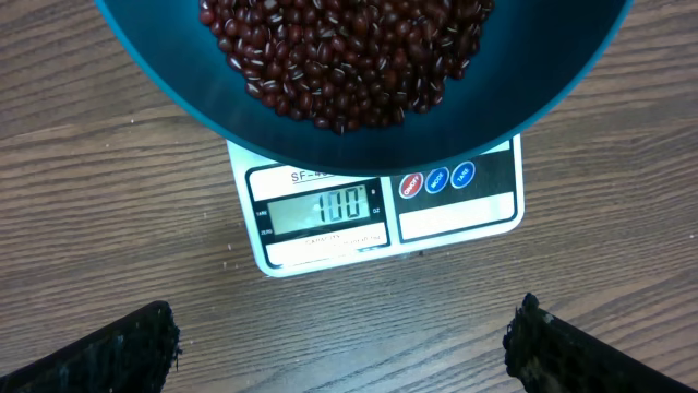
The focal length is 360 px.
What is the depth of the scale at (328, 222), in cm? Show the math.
True size ≈ 15.3 cm
Opposite edges: (242, 209), (523, 203)
Size in the image = √((523 − 242)² + (209 − 203)²) = 281 px
Depth = focal length × true size ÷ size in the image = 360 × 15.3 ÷ 281 = 19.6 cm
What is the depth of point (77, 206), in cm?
19.8
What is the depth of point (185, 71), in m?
0.115
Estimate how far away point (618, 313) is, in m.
0.225
